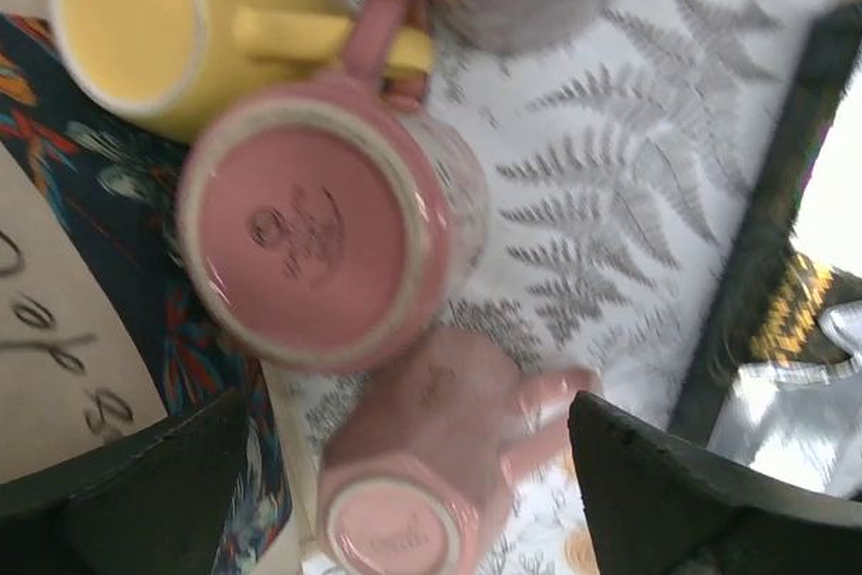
Does moving the yellow mug at (164, 54) a short way to the right in the image take it farther from the pink mug at (448, 424)? No.
To push the yellow mug at (164, 54) aside, should the gripper travel along the left or right part of the frame? Left.
